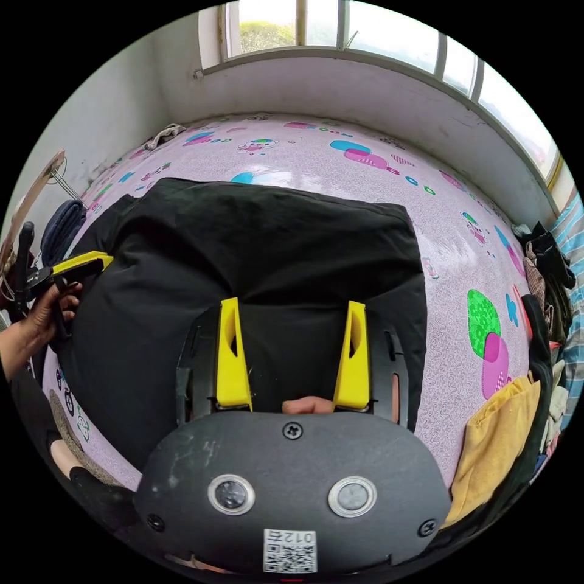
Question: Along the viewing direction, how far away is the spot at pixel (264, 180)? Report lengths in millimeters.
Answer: 399 mm

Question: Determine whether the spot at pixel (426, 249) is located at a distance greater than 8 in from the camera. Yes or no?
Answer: yes

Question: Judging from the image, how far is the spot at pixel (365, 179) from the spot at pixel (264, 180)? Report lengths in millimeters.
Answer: 299 mm

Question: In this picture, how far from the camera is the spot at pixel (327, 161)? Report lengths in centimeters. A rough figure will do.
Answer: 46 cm

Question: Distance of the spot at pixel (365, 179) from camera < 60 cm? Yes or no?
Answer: yes

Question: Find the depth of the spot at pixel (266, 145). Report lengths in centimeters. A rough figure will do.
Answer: 52 cm

